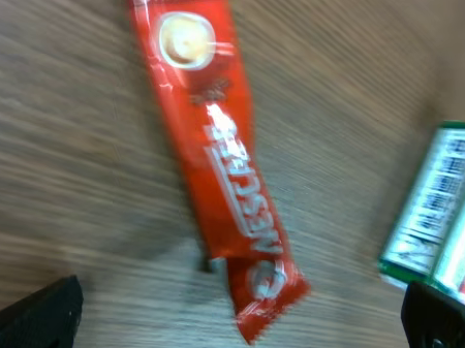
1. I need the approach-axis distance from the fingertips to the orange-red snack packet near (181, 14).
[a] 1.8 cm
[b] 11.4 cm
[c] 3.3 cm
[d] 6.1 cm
c
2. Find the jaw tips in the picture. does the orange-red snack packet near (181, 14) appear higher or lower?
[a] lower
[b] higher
b
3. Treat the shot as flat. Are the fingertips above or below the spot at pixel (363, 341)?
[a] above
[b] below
a
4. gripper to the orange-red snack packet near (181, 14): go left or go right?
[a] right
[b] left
b
